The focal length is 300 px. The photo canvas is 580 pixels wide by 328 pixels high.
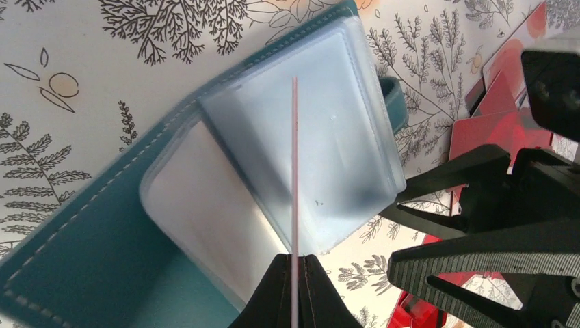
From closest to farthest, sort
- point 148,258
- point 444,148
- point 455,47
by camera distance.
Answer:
point 148,258 < point 455,47 < point 444,148

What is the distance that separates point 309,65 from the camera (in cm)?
11.1

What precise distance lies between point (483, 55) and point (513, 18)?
0.040 metres

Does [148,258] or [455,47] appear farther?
[455,47]

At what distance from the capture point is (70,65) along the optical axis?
89mm

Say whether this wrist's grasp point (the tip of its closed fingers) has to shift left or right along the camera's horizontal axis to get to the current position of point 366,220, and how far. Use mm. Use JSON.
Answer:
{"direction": "right", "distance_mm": 38}

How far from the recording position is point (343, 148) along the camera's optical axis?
0.134 meters

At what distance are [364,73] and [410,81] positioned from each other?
64 mm

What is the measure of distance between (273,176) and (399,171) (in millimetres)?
71

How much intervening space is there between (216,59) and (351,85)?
55mm

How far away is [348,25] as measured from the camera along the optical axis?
111 millimetres

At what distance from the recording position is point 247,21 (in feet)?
0.372

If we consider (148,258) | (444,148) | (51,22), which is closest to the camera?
(51,22)

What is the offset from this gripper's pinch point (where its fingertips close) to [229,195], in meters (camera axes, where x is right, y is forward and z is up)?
(-0.027, 0.026, 0.021)

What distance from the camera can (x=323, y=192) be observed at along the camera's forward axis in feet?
0.453

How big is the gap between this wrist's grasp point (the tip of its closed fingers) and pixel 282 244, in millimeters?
51

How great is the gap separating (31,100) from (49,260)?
0.160 ft

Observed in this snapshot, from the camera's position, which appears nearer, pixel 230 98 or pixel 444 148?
pixel 230 98

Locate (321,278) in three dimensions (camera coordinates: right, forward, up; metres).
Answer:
(0.008, 0.073, -0.028)

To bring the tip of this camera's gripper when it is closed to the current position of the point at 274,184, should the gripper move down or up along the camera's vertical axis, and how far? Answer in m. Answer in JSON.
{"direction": "up", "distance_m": 0.025}

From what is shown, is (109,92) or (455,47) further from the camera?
(455,47)

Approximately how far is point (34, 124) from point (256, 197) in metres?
0.079

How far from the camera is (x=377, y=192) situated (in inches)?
6.03

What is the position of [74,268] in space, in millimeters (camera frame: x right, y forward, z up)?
(-69, 93, -33)

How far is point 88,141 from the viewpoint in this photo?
0.318ft

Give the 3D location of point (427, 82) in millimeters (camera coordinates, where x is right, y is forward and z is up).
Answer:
(83, 179, 49)

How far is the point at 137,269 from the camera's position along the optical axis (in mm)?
105
